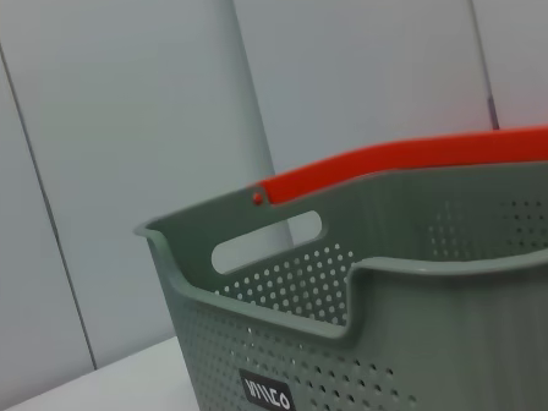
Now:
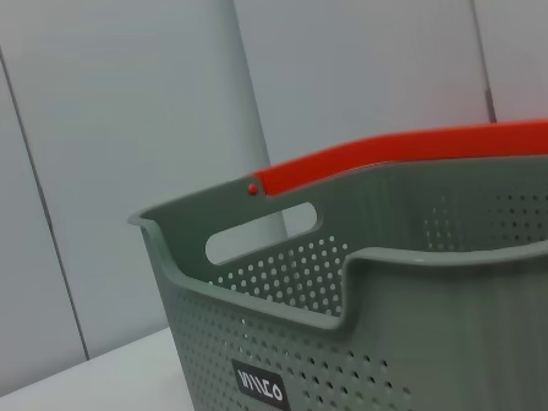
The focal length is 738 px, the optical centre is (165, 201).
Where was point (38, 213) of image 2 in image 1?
[44, 224]
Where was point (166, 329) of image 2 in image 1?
[174, 338]
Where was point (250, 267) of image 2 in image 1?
[256, 276]
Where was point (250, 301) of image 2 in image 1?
[256, 311]
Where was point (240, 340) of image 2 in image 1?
[247, 350]
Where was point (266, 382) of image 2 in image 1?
[273, 391]
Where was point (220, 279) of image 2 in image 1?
[227, 288]
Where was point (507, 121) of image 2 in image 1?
[508, 128]
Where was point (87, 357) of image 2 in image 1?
[95, 366]
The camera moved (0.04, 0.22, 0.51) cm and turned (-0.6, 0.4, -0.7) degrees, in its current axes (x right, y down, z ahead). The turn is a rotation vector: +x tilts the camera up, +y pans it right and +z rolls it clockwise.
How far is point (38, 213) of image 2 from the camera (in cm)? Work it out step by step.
Same point in image 1: (44, 224)
Lens distortion: small
With the camera's turn undone = (44, 224) rotated by (0.6, -0.4, 0.7) degrees = (39, 215)
Parallax in y = 215 - 213 = 2 px, too small to triangulate
Depth by eye ≈ 86.7 cm
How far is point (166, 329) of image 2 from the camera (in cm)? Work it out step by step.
Same point in image 1: (174, 338)
Lens distortion: small
With the camera's turn undone = (174, 338) rotated by (0.6, -0.4, 0.7) degrees = (167, 330)
Parallax in x = 167 - 166 = 1 px, too small to triangulate
Depth by eye ≈ 91.5 cm
